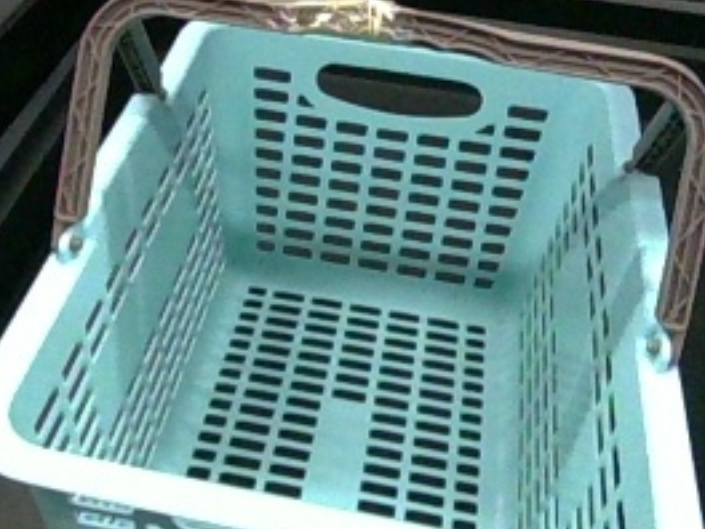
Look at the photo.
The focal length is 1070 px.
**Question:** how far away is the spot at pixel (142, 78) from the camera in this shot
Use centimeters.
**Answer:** The spot at pixel (142, 78) sits about 57.7 cm away.

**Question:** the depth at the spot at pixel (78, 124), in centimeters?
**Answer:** The depth is 48.2 cm.

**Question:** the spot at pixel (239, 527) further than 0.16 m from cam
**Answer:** Yep

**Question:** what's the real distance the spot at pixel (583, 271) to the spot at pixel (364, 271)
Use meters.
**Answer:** Just about 0.209 m.

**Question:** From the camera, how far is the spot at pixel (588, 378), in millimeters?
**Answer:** I'd estimate 551 mm.

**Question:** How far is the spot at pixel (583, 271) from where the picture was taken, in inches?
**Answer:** The spot at pixel (583, 271) sits about 24.5 in away.

